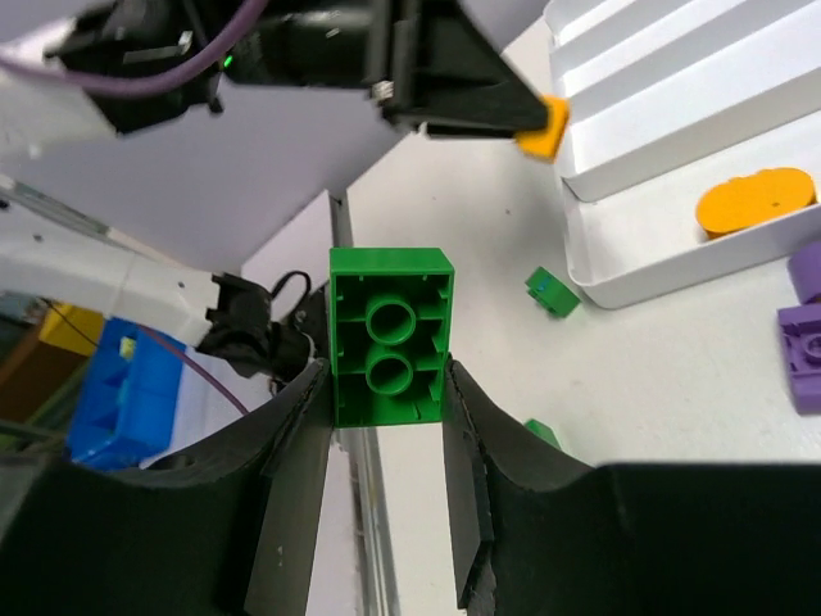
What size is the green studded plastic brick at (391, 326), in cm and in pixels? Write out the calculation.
True size ≈ 5.0 cm
Edges: (391, 249), (391, 425)
Size in pixels = 425 − 249 = 176 px
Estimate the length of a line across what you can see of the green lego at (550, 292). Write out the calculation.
True size ≈ 4.3 cm
Edges: (531, 276), (571, 311)
Size in pixels = √((571 − 531)² + (311 − 276)²) = 53 px
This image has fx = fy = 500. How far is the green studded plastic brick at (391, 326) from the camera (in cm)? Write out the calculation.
Distance = focal length × true size ÷ size in pixels = 500 × 5.0 ÷ 176 = 14.2 cm
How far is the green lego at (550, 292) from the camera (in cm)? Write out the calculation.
Distance = focal length × true size ÷ size in pixels = 500 × 4.3 ÷ 53 = 40.6 cm
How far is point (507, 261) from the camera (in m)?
0.48
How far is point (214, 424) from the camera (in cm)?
72.6
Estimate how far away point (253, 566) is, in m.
0.07
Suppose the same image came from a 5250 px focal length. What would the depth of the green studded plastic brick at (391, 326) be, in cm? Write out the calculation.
Distance = focal length × true size ÷ size in pixels = 5250 × 5.0 ÷ 176 = 149.1 cm
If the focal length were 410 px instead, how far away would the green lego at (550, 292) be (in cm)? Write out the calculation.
Distance = focal length × true size ÷ size in pixels = 410 × 4.3 ÷ 53 = 33.3 cm
